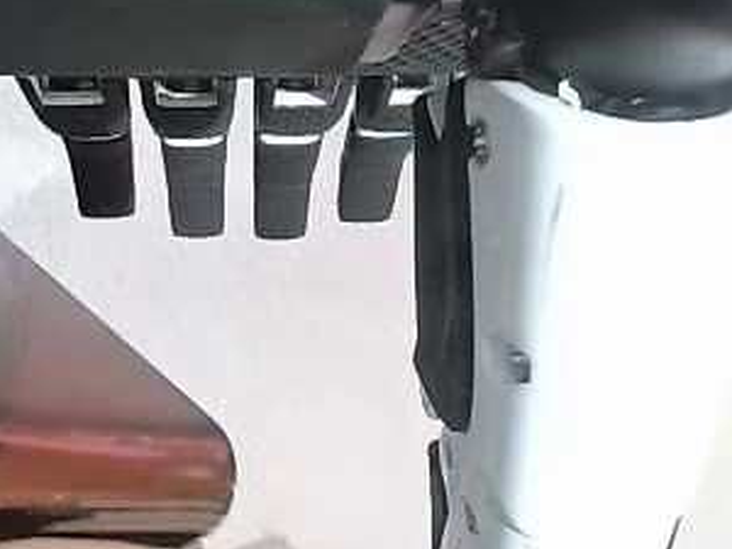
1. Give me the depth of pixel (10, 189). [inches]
The camera is 23.4 in from pixel (10, 189).
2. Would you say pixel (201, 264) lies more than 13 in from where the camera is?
yes
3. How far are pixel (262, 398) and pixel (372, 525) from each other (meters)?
Around 0.273 m, point to point.
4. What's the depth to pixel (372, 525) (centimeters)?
99.6 cm.
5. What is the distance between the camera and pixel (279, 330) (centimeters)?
83.3 cm, roughly.
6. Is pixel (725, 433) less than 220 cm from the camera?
yes
